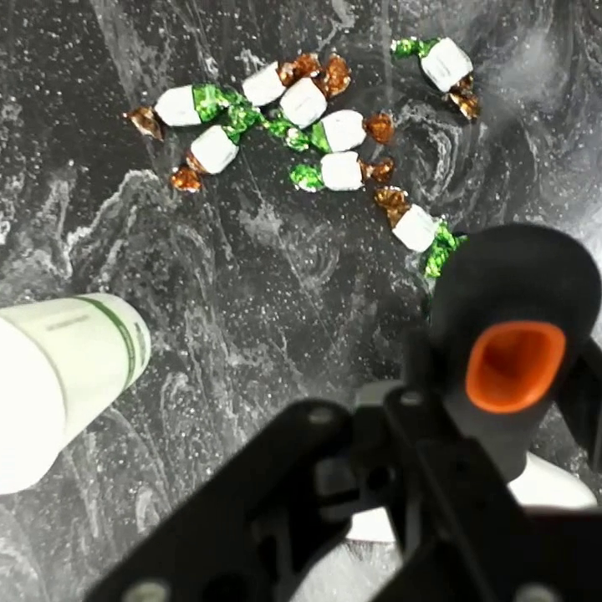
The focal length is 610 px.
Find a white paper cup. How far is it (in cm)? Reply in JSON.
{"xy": [2, 377], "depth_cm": 27.1}
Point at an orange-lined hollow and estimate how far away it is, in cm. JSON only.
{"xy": [519, 349], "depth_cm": 15.1}
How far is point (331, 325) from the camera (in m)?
0.366
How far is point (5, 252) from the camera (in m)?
0.381
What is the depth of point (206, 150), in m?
0.339
